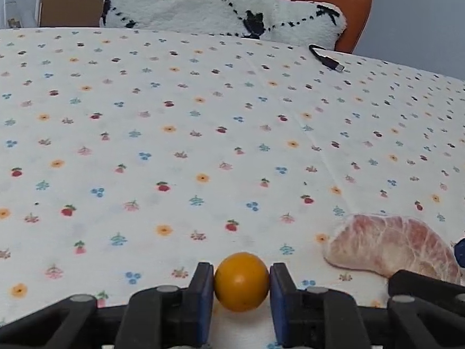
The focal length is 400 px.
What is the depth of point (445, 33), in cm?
116.4
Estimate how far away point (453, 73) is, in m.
1.15
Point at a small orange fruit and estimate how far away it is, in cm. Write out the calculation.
Location: (240, 275)
Opposite edges: (241, 252), (241, 311)
Size in pixels = 311 − 252 = 59 px
Real size ≈ 2.4 cm
Distance from the camera = focal length × real size ÷ size in pixels = 400 × 2.4 ÷ 59 = 16.3 cm
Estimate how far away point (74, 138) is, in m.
0.24
